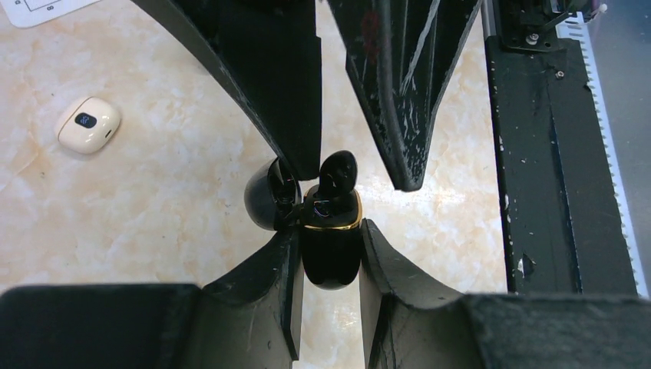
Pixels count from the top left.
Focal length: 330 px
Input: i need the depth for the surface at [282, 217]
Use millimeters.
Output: The depth is 115 mm.
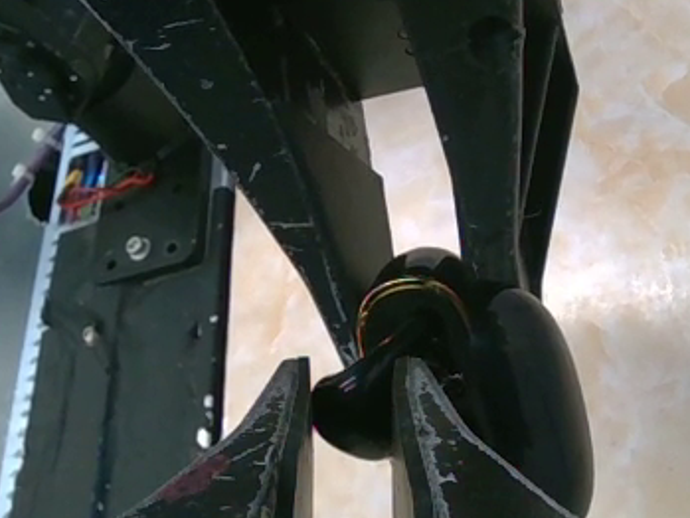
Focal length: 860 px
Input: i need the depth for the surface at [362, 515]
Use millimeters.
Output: The depth is 359 mm.
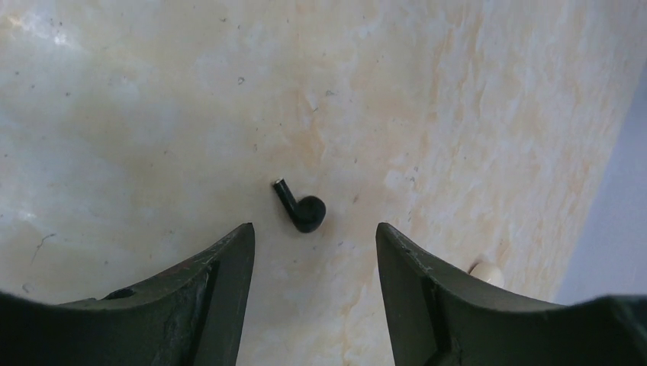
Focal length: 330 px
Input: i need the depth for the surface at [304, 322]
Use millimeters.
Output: The depth is 188 mm.
